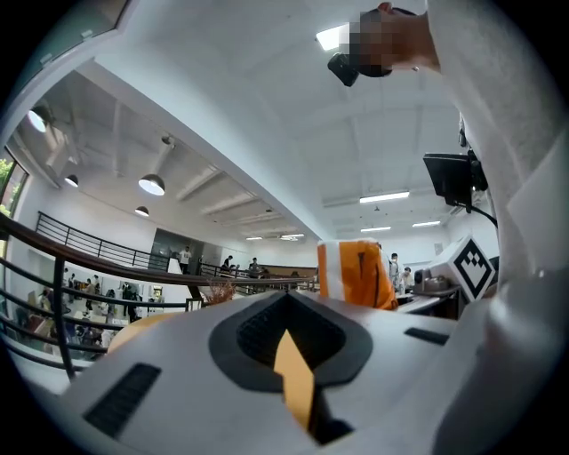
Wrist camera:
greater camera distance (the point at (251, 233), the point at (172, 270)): the point at (251, 233)
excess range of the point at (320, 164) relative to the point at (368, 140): 2.5 feet
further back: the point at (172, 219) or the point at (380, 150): the point at (172, 219)
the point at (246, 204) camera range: 14.4 feet
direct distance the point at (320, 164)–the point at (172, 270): 17.6 feet
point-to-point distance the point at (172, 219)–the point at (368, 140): 20.5 feet
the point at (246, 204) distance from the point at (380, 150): 13.1 feet
